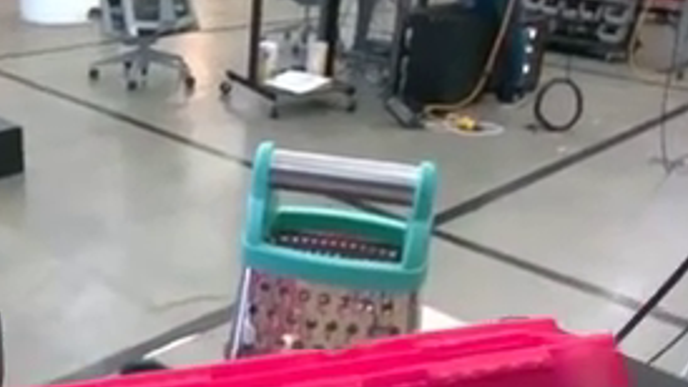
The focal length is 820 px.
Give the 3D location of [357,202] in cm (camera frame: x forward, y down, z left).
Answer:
(52.5, 0.6, -0.6)

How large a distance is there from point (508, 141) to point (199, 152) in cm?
168.8

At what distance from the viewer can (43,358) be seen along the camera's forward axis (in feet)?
7.230

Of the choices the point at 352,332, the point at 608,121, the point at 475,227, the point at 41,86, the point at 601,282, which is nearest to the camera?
the point at 352,332

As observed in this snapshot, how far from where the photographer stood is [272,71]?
5081 millimetres

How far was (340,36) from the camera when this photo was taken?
5316 mm

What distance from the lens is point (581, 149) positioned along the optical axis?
4.596 metres

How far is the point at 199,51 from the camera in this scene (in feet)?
18.146

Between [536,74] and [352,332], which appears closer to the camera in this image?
[352,332]

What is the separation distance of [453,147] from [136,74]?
6.437 ft

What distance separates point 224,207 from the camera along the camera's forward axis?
337.8 centimetres

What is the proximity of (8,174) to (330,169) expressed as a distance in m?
3.262

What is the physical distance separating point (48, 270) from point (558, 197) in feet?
7.594

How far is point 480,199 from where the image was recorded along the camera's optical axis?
3775 millimetres

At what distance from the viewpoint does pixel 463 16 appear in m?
4.942

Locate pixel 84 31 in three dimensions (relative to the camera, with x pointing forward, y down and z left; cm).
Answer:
(587.1, -122.0, 193.9)

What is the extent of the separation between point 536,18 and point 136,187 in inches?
123.63

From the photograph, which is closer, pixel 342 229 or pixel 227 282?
pixel 342 229

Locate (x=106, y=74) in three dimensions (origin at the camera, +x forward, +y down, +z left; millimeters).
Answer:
(5077, -772, 1524)

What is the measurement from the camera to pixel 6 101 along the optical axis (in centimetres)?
438.8

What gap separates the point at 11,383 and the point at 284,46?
11.723 feet

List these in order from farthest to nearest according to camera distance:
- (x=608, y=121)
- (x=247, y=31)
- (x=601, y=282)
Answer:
(x=247, y=31) → (x=608, y=121) → (x=601, y=282)
